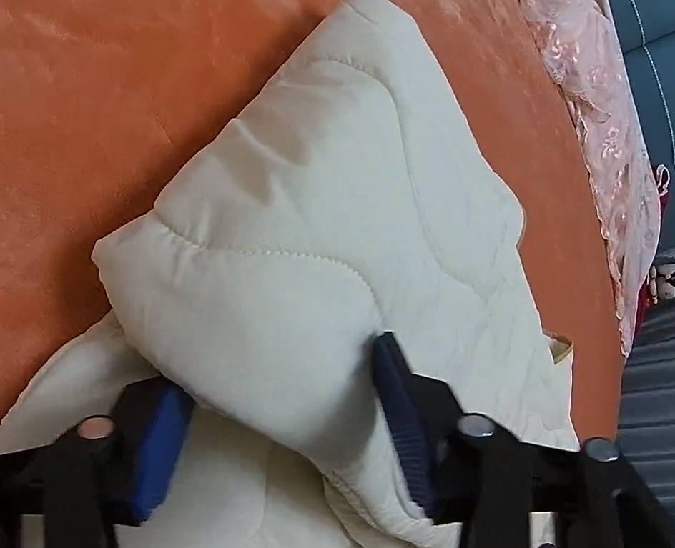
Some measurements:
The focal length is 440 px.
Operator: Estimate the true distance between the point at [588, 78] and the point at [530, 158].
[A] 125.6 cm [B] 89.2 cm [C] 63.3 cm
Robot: C
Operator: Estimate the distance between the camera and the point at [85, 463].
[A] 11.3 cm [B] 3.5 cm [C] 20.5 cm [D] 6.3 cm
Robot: D
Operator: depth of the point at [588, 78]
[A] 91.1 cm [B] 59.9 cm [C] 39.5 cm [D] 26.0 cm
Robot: A
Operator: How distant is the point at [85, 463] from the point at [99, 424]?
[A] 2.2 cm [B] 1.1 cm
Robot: B
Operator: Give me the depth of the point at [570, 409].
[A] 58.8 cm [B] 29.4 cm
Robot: A
